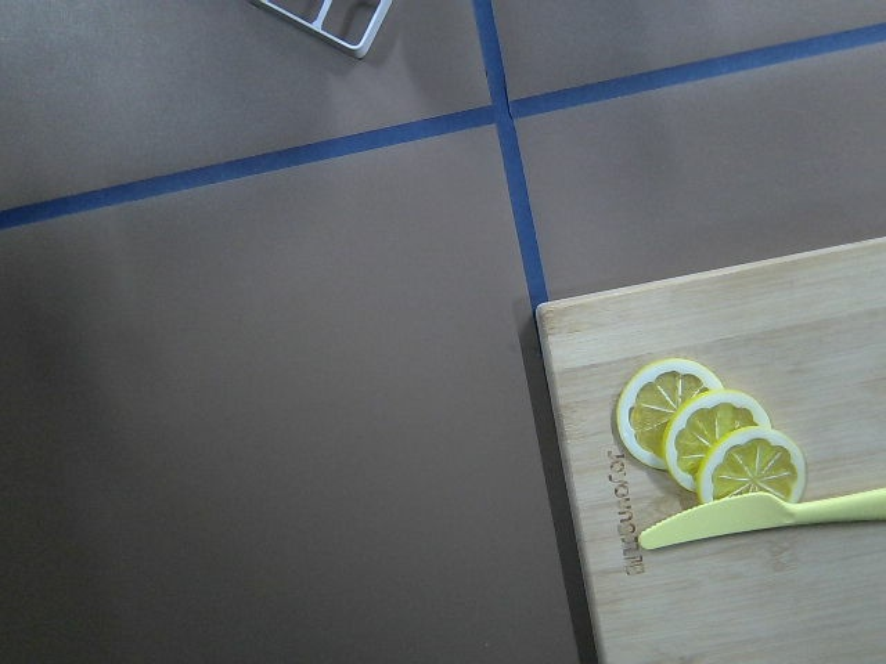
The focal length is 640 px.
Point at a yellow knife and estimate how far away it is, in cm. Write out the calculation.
Position in the image: (745, 512)
Edges: (759, 493), (764, 529)
Apparent span = √((764 - 759)² + (529 - 493)²) = 36 px
Actual span ≈ 2.0 cm
Depth = focal length × actual span / apparent span = 640 × 2.0 / 36 = 35.6 cm
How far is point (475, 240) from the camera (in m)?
0.349
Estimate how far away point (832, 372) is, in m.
0.335
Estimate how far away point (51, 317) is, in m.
0.353
